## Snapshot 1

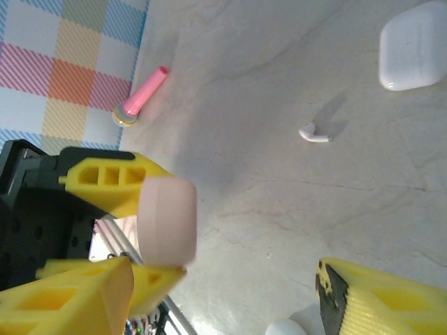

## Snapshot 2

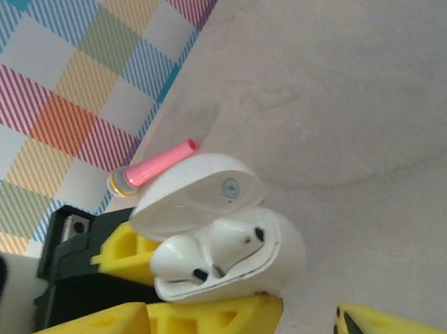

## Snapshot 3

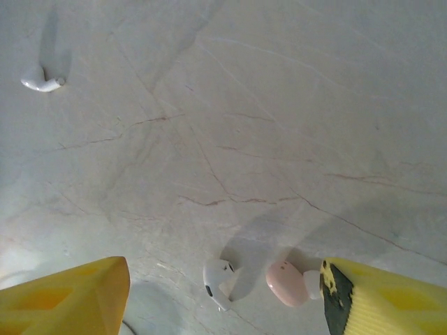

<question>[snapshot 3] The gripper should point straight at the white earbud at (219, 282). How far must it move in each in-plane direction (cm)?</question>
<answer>About 0.2 cm to the left and 4.8 cm down.</answer>
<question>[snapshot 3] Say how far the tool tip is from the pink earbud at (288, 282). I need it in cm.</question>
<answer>About 4.8 cm.</answer>
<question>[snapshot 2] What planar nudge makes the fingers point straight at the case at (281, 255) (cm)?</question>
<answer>That's 1.1 cm to the right and 1.4 cm up.</answer>
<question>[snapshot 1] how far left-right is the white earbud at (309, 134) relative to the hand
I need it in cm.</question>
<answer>My estimate is 8.4 cm to the right.</answer>
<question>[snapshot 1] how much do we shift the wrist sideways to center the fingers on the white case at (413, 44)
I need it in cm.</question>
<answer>It comes to 13.6 cm to the right.</answer>
